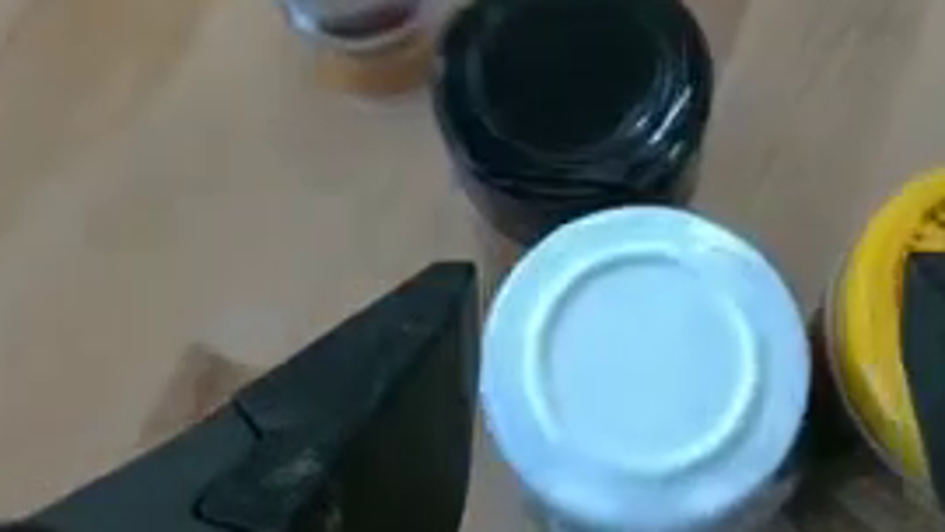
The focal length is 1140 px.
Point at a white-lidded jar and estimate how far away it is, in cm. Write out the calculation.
Pixel: (642, 337)
Edges: (501, 455), (797, 311)
Span in the image = sqrt((797 - 501)^2 + (455 - 311)^2) = 329 px
Actual span: about 4.5 cm
Distance = focal length * actual span / span in the image = 1140 * 4.5 / 329 = 15.6 cm
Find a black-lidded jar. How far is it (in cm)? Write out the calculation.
Pixel: (572, 61)
Edges: (444, 130), (710, 54)
Span in the image = sqrt((710 - 444)^2 + (130 - 54)^2) = 277 px
Actual span: about 4.3 cm
Distance = focal length * actual span / span in the image = 1140 * 4.3 / 277 = 17.7 cm
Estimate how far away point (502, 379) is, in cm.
15.5
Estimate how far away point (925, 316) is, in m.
0.10
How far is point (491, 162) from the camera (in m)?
0.17
